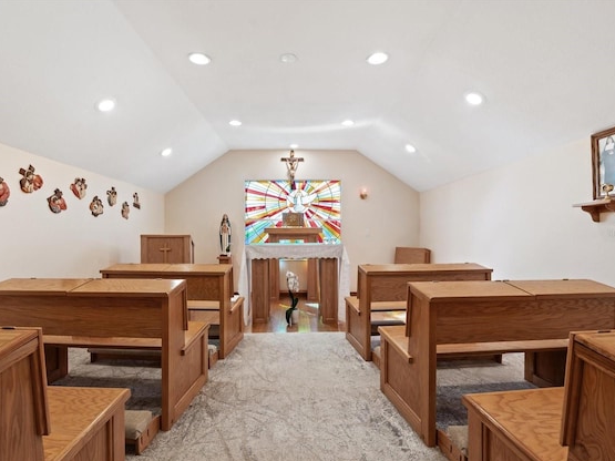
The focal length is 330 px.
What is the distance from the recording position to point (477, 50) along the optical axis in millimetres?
2389

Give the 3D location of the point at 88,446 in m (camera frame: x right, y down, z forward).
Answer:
(-0.76, 0.75, 1.12)

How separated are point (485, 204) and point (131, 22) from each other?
157 inches

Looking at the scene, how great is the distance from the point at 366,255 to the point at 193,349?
4408 mm

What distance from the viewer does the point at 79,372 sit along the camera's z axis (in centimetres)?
241

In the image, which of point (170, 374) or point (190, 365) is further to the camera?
point (190, 365)

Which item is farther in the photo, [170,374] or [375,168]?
[375,168]

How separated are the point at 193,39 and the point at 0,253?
221cm

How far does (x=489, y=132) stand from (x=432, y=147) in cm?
101

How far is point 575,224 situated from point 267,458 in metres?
2.90

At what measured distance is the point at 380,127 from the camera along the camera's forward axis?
4594 millimetres

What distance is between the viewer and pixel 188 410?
197cm

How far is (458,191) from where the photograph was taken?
15.7 feet

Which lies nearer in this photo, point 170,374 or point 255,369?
point 170,374

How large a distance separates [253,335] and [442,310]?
2292mm

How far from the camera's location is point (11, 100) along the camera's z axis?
2239 mm

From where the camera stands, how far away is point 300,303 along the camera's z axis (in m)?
5.52

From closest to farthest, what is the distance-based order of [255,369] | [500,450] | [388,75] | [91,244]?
[500,450], [255,369], [388,75], [91,244]

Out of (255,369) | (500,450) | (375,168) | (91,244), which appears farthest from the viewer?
(375,168)

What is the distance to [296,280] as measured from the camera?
14.8 feet

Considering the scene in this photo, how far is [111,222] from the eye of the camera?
416 centimetres

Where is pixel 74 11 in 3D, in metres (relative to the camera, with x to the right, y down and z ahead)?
(-1.37, -1.29, 1.92)

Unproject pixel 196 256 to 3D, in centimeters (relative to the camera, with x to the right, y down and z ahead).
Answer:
(-201, 47, 595)
